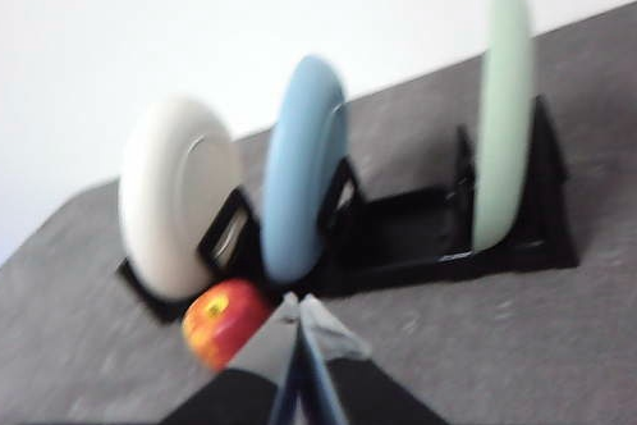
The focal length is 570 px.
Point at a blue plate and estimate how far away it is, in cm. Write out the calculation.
Pixel: (308, 140)
Edge pixels: (274, 281), (328, 65)
Size in pixels = sqrt((328 - 274)^2 + (281 - 65)^2) = 223 px
Physical size: about 17.5 cm
Distance from the camera = focal length * physical size / size in pixels = 570 * 17.5 / 223 = 44.7 cm
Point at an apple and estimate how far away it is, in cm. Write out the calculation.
Pixel: (229, 312)
Edge pixels: (193, 351), (252, 286)
Size in pixels = sqrt((252 - 193)^2 + (351 - 286)^2) = 88 px
Physical size: about 6.7 cm
Distance from the camera = focal length * physical size / size in pixels = 570 * 6.7 / 88 = 43.4 cm
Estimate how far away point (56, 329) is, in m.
0.696
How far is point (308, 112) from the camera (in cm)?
41.0
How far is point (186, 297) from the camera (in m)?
0.554
